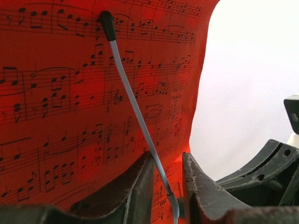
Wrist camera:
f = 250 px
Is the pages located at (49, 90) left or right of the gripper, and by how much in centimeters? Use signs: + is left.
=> 4.8
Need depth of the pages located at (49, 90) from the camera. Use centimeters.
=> 10.4
